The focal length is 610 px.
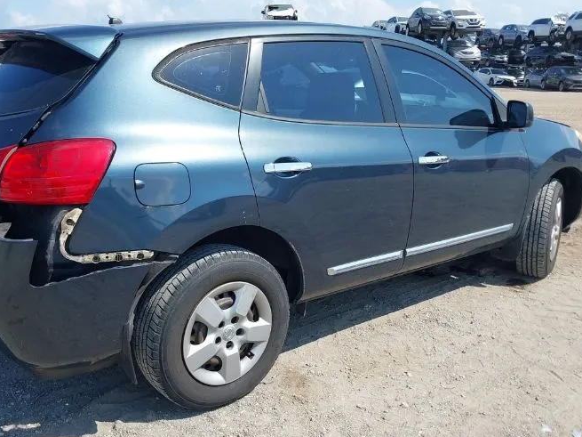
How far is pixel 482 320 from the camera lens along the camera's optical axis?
157 inches

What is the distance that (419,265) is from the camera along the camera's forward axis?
3.79m

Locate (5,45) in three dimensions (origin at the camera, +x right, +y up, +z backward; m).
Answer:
(-1.45, 0.88, -3.06)

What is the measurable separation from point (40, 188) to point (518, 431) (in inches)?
92.5

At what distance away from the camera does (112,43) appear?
8.58ft

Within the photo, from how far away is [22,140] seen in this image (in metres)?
2.39

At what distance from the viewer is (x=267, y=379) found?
3234 millimetres

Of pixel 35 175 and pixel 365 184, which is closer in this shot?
pixel 35 175

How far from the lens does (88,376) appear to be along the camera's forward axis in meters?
3.23

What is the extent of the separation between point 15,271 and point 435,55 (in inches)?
111

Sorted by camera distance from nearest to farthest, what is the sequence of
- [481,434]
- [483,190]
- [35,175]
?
[35,175] < [481,434] < [483,190]

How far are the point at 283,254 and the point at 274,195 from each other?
1.29 feet

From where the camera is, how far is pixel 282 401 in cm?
304

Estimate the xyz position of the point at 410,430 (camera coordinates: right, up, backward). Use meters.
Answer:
(0.55, -0.98, -2.83)

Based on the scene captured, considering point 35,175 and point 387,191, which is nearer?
point 35,175

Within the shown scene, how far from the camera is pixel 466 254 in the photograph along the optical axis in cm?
413

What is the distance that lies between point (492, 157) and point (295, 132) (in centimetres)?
161

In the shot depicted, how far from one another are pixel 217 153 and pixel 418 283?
8.04ft

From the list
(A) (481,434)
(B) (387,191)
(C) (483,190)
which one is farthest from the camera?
(C) (483,190)

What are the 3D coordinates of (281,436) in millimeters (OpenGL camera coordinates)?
(-45, -990, -2766)

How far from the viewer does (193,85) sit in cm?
275

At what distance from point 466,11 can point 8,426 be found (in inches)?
1412

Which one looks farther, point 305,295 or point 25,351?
point 305,295
